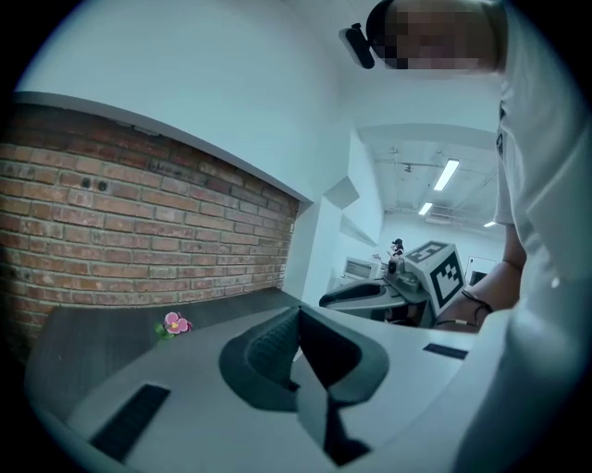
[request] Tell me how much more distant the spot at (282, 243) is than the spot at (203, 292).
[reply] roughly 402 millimetres
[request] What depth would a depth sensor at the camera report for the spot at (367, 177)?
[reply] roughly 2189 millimetres
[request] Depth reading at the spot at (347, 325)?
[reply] roughly 75 millimetres
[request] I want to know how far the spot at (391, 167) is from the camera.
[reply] roughly 2526 millimetres
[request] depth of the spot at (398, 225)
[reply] roughly 4595 millimetres
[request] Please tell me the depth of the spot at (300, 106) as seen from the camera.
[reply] roughly 683 millimetres
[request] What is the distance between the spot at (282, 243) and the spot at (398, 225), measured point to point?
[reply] roughly 5363 millimetres
